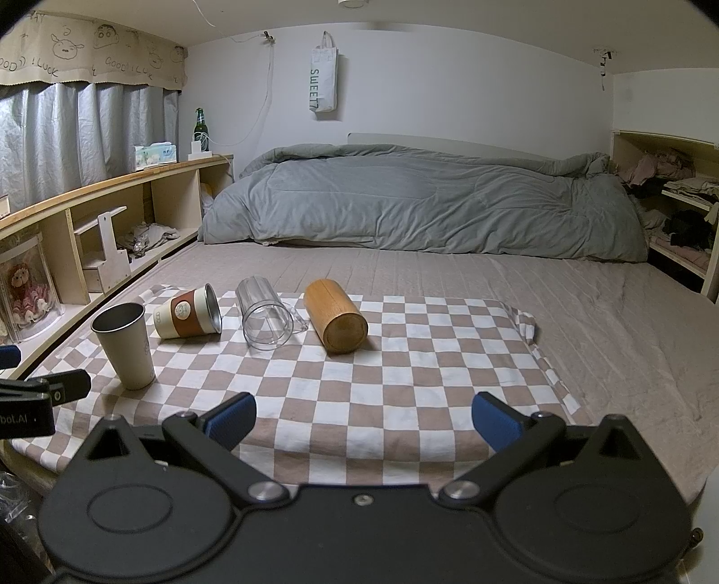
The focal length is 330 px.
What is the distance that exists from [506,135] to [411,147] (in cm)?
47.9

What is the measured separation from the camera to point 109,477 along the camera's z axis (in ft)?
0.156

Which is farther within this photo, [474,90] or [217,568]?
[474,90]

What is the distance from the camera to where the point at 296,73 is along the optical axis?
1.240 meters

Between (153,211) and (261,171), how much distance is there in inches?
20.68

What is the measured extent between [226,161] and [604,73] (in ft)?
6.717

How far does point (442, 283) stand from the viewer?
933mm

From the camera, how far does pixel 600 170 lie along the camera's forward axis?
1.277 metres

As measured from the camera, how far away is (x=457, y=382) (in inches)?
17.04

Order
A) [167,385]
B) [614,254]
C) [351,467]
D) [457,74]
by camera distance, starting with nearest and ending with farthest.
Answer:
[351,467], [167,385], [614,254], [457,74]

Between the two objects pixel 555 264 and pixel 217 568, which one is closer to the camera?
pixel 217 568

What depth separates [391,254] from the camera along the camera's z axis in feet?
3.727

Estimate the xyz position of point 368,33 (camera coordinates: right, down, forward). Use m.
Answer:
(0.011, -1.276, 1.139)

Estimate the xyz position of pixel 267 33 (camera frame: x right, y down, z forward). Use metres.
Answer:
(-0.446, -1.259, 1.076)

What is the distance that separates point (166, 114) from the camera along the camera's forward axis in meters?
1.216

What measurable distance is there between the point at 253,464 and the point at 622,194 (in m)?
1.762

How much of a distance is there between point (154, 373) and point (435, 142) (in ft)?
4.731

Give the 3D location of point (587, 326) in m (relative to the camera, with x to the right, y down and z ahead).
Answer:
(0.557, 0.038, 0.711)

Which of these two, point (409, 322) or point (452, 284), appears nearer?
point (409, 322)

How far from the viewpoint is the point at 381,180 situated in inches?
48.07

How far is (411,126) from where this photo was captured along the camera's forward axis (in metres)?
1.359

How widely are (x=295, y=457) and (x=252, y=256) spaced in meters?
0.869

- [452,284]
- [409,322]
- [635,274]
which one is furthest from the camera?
[635,274]
